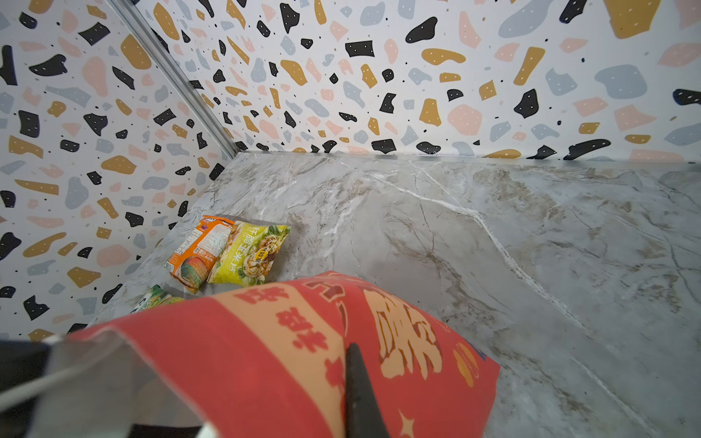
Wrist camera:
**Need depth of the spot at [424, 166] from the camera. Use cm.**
I'd say 49.2 centimeters.

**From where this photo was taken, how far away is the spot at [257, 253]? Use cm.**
The depth is 43.6 centimeters.

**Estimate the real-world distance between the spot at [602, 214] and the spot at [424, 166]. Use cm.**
That's roughly 26.5 centimeters.

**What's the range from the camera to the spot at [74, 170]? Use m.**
0.532 meters.

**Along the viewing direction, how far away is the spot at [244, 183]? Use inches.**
Roughly 26.2 inches from the viewpoint.

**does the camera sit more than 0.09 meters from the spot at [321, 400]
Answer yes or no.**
no

